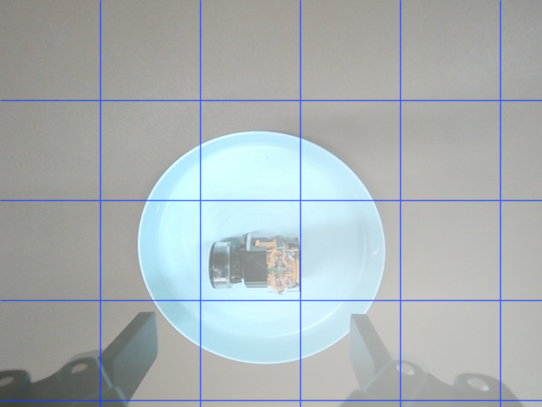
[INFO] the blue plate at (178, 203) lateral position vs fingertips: 6.4cm left
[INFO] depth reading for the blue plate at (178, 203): 25.5cm
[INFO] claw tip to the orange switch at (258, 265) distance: 7.3cm
